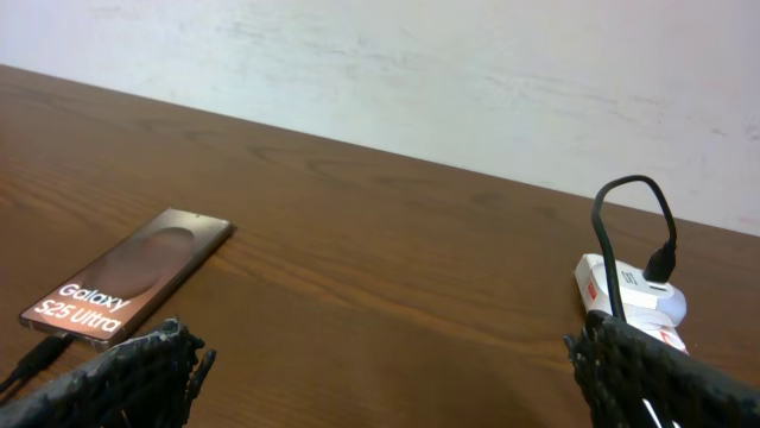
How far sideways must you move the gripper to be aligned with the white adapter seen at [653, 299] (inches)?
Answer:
8.4 to the right
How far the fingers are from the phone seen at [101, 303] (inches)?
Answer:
11.1
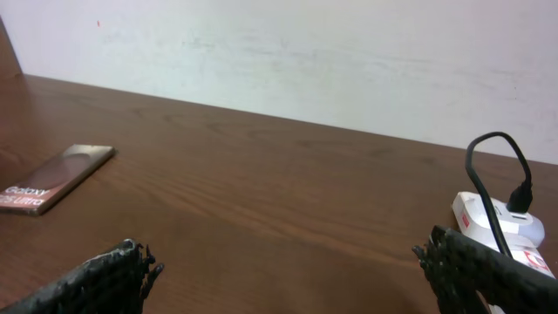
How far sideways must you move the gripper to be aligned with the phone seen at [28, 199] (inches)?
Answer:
12.2 to the left
